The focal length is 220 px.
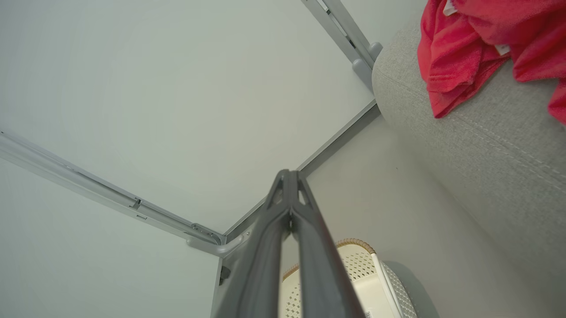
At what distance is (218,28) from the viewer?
61.8 cm

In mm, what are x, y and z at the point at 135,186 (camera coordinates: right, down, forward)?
(-597, 113, 874)

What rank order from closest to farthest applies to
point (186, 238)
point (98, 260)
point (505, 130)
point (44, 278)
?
1. point (505, 130)
2. point (44, 278)
3. point (98, 260)
4. point (186, 238)

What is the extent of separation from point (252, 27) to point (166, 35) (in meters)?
0.250

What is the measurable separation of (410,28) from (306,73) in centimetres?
39.0

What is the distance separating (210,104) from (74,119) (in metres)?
0.456

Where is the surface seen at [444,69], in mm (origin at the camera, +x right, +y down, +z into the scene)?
(160, -88, 209)

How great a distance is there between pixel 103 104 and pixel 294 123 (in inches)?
25.08

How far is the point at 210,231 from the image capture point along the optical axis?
3.427ft

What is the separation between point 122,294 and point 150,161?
44.0 cm

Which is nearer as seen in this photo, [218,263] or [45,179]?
[45,179]

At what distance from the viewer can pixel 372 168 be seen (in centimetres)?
69.7

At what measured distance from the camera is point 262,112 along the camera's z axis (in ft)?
2.501

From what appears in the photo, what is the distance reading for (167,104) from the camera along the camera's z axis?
28.19 inches

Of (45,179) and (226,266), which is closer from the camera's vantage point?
(45,179)

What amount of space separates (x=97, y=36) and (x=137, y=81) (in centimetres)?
14.7

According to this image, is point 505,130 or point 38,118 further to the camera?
point 38,118

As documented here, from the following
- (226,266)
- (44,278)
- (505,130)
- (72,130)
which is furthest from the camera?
(226,266)

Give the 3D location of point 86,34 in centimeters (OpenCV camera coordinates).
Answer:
(-54.9, -34.9, 57.8)

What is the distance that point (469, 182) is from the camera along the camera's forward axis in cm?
23.0

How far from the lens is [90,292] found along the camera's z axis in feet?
1.888

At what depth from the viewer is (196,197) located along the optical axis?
936 millimetres

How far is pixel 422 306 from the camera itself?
0.408m
